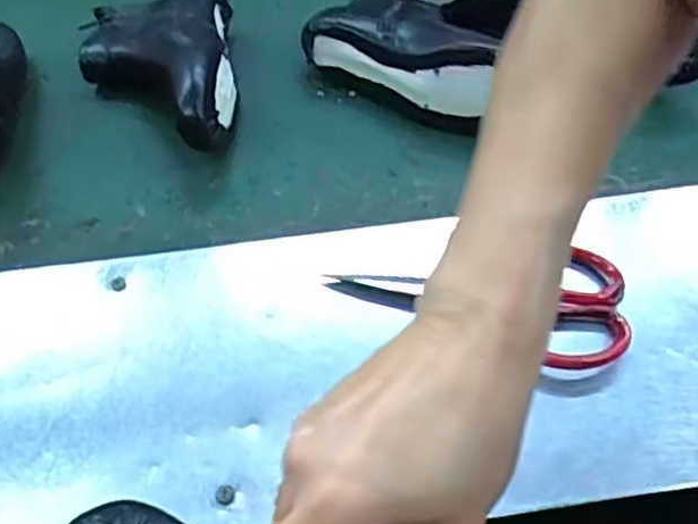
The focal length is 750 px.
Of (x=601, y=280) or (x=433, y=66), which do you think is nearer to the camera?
(x=601, y=280)

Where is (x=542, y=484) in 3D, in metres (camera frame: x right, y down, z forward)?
(0.111, 0.127, 0.439)

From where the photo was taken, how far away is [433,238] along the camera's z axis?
0.558 m

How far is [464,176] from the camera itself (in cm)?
63.9

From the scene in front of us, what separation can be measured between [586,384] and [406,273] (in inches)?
5.55

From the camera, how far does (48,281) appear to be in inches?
20.95

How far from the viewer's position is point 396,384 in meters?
0.256

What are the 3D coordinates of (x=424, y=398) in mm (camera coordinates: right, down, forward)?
(25, 45, 249)

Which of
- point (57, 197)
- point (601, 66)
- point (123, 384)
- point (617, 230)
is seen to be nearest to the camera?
point (601, 66)

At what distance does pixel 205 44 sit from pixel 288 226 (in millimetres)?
187

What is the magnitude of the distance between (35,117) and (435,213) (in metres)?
0.384

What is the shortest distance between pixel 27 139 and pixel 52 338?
0.244 metres

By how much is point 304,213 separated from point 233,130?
0.110 m

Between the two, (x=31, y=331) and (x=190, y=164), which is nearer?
(x=31, y=331)

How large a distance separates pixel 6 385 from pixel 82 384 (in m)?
0.049

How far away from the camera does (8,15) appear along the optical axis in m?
0.954

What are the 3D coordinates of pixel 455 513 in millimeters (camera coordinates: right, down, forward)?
(34, 80, 244)

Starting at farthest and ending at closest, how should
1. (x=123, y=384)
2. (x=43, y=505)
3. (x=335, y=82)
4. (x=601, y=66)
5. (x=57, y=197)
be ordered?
1. (x=335, y=82)
2. (x=57, y=197)
3. (x=123, y=384)
4. (x=43, y=505)
5. (x=601, y=66)

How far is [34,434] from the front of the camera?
1.532 ft

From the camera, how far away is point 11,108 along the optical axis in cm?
67.2

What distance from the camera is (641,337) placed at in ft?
1.655

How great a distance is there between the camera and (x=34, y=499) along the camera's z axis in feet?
1.443

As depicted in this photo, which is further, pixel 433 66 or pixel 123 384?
pixel 433 66
